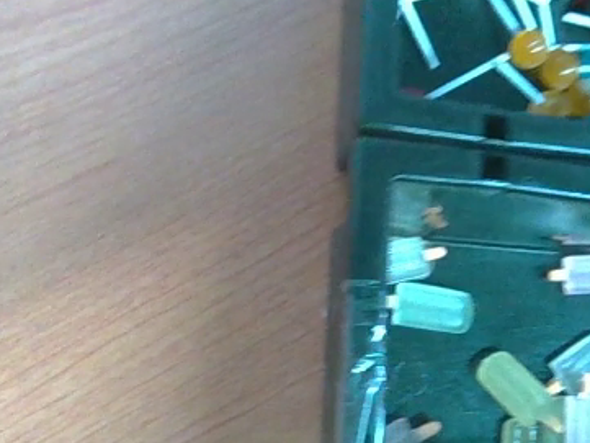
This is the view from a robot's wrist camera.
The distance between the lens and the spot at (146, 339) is 0.211 m.
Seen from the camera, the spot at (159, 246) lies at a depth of 0.217 m.
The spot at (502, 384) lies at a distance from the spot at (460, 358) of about 0.017 m.
